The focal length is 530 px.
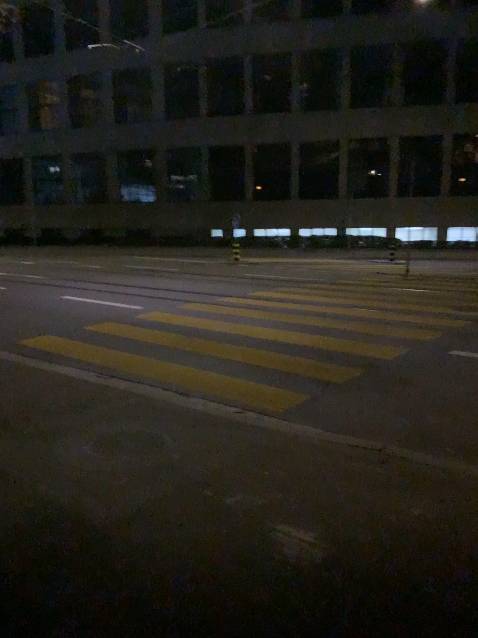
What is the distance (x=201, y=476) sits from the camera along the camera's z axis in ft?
10.9

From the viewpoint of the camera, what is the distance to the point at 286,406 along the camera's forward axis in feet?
15.7

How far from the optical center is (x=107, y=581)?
2305 mm

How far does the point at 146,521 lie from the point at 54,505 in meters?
0.57

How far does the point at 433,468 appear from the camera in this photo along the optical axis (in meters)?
3.32

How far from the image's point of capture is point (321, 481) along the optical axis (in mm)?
3205

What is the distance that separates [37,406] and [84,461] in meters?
1.35

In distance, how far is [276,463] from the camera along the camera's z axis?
3.49m

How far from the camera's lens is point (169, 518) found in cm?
282

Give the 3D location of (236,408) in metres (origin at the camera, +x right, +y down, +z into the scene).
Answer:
(-0.01, 0.87, 4.76)

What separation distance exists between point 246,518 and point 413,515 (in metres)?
0.87

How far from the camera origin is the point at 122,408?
15.5 feet

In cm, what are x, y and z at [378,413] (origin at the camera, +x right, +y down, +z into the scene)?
(118, 86, 447)

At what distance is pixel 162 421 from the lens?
4.41 meters

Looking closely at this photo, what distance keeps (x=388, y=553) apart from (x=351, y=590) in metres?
0.34

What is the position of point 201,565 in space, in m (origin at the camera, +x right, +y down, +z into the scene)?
(-0.16, 1.15, 2.40)
